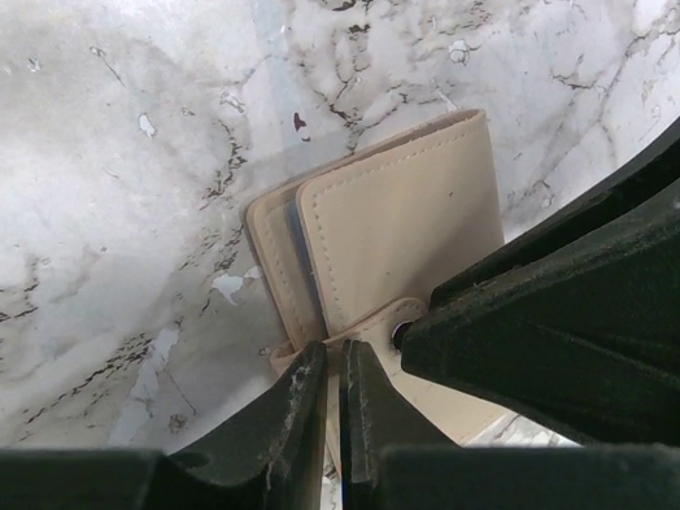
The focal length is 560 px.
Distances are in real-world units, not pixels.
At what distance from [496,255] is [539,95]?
0.083 metres

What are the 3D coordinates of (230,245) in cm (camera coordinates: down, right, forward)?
(-0.2, -2.8, 14.6)

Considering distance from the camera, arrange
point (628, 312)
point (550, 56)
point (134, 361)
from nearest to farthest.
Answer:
point (628, 312)
point (134, 361)
point (550, 56)

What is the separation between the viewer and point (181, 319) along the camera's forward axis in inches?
5.59

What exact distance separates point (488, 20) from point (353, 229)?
8.8cm

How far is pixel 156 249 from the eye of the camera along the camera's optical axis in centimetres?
13.5

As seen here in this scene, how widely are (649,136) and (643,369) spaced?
0.574ft

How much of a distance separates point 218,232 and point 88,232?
0.030m

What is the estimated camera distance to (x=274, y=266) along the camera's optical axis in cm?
15.0

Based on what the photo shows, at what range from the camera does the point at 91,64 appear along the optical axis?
0.120m

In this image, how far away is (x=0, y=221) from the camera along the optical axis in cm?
11.6

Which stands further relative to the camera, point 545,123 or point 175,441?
point 545,123

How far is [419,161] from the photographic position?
0.509 feet

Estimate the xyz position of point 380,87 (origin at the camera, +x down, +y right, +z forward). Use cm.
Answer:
(-4.8, 1.2, 16.2)

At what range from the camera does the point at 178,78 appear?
0.130 m

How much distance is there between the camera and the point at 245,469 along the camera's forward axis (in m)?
0.068

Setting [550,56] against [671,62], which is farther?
[671,62]

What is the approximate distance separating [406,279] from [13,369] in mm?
99

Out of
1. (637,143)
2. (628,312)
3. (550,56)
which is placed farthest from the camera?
(637,143)

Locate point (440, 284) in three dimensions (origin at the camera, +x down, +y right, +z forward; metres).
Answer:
(0.009, 0.030, 0.166)

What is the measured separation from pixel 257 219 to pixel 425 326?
0.050 metres

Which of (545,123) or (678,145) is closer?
(678,145)

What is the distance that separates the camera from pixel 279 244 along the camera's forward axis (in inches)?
5.88
